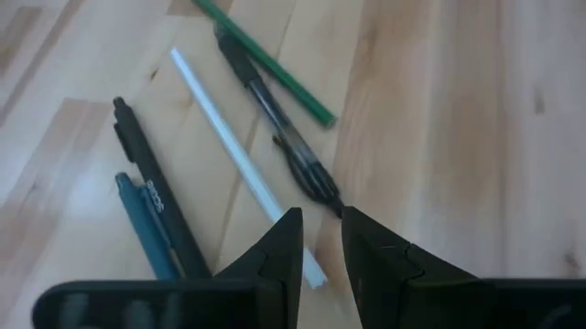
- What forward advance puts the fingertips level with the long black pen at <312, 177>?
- 3.3 centimetres
